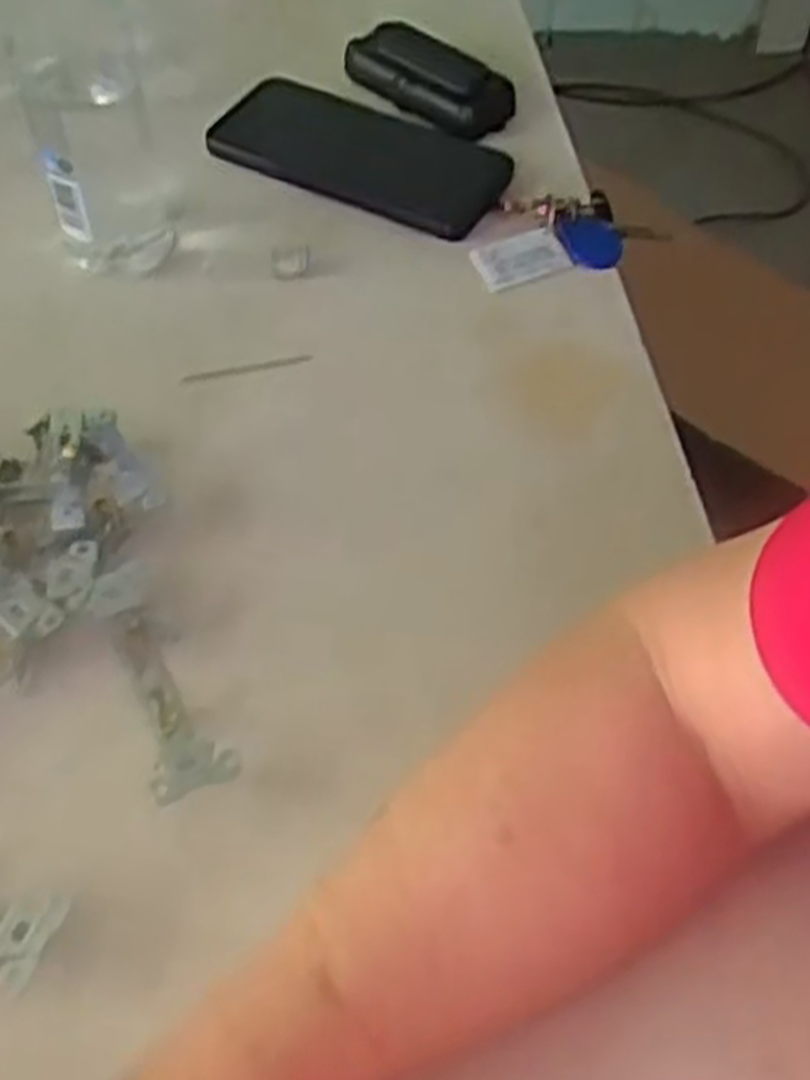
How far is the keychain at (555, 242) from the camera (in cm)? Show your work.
Endpoints: (474, 269), (664, 233)
Real size ≈ 10.6 cm
Apparent size = √((664 - 474)² + (269 - 233)²) = 193 px
Focal length ≈ 1140 px
Distance from the camera = focal length × real size / apparent size = 1140 × 10.6 / 193 = 62.6 cm
